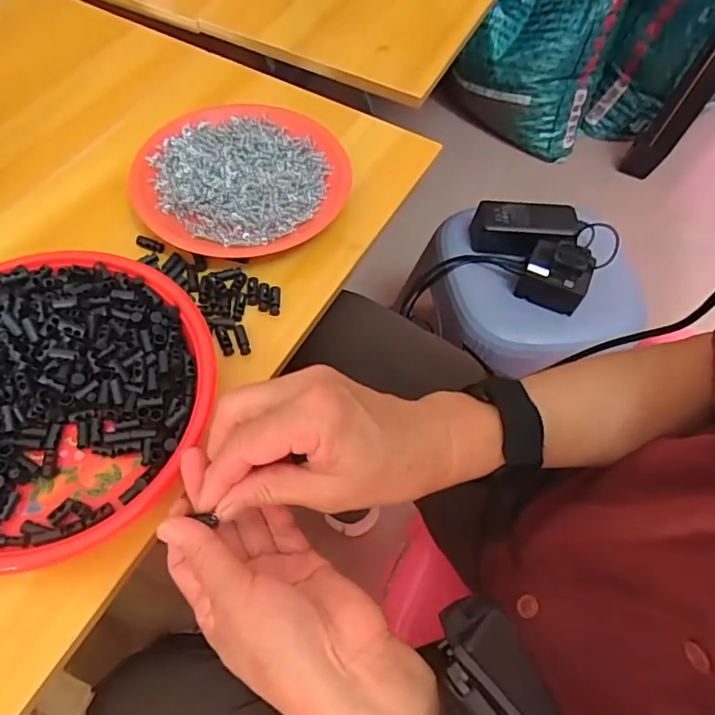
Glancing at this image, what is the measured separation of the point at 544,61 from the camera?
1211 mm

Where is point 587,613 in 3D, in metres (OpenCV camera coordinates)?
(0.119, 0.135, 0.292)

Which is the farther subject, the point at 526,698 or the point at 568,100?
the point at 568,100

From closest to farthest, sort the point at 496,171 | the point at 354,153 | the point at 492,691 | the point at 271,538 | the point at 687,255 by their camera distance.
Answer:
the point at 492,691, the point at 271,538, the point at 354,153, the point at 496,171, the point at 687,255

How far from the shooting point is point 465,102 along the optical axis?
4.212ft

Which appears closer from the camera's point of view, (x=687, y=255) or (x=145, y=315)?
(x=145, y=315)

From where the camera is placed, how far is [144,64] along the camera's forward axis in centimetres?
58.3

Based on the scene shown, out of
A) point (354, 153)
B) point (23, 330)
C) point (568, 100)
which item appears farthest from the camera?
point (568, 100)

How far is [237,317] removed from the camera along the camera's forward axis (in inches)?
16.37

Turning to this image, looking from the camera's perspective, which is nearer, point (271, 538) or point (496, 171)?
point (271, 538)

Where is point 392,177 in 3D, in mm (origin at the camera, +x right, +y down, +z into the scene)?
(32, -177, 526)

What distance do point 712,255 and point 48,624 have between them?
197.5cm

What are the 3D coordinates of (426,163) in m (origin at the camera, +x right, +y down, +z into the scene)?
(0.067, -0.197, 0.547)

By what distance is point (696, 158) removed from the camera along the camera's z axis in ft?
5.22

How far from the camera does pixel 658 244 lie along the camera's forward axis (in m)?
1.73

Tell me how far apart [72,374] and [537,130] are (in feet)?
4.14

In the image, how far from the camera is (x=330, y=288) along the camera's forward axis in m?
0.45

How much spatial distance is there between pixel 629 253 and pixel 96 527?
5.853 ft

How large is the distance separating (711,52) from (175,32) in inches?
39.78

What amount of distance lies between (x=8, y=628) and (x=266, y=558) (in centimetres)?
17.3

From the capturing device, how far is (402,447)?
0.853 feet

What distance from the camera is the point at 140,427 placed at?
1.158ft

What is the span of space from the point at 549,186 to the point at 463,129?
14.46 inches
